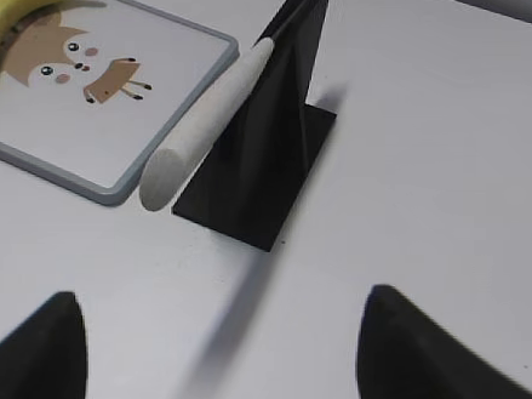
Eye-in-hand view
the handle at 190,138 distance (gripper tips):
7 in.
